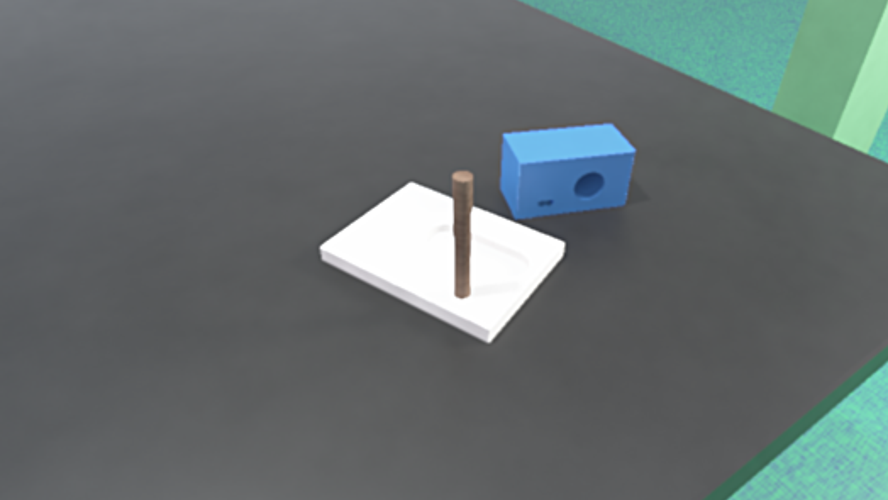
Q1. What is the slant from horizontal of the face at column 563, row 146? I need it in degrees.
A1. 0 degrees

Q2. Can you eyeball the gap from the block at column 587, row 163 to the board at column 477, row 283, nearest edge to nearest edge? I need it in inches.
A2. 0.6 in

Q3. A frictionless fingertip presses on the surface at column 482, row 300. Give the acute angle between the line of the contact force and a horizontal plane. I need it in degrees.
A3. 90 degrees

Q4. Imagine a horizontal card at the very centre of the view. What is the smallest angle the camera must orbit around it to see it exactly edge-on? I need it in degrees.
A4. 39 degrees

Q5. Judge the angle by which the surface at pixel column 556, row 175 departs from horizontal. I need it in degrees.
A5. 90 degrees

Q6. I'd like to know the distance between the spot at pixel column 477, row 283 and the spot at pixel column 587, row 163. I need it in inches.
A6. 4.1 in

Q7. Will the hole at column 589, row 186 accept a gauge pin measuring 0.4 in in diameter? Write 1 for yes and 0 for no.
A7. 1

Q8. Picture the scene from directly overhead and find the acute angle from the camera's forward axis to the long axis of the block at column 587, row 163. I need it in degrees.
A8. 80 degrees

